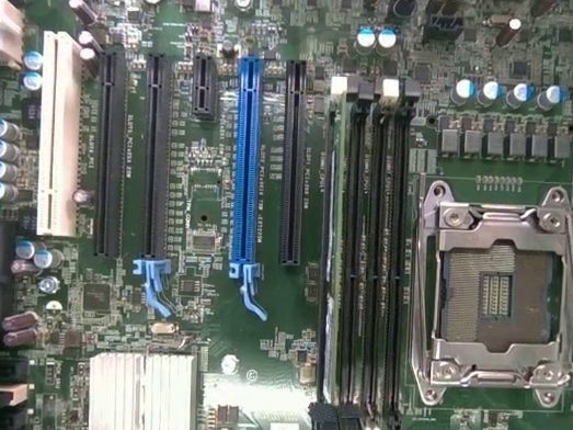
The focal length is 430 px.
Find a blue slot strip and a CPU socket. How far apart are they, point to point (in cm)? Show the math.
Blue slot strip: pixel (243, 266), depth: about 18.7 cm
CPU socket: pixel (496, 287), depth: about 19.8 cm
Offset across the image: about 11.5 cm
Depth offset = 19.8 - 18.7 = 1.1 cm
Straight-line distance = sqrt(offset across the image^2 + depth offset^2) = sqrt(11.5^2 + 1.1^2) = 11.6 cm
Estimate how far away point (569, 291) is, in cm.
20.0
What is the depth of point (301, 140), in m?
0.20
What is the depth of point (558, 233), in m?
0.20
